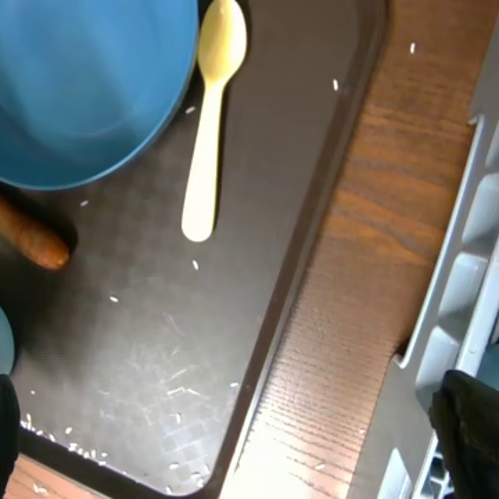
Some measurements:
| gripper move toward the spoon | Right 0.003 meters; up 0.079 meters; forward 0.256 meters |
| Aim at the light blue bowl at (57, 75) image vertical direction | Up |
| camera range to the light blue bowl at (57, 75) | 0.336 meters |
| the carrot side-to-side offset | Left 0.137 meters |
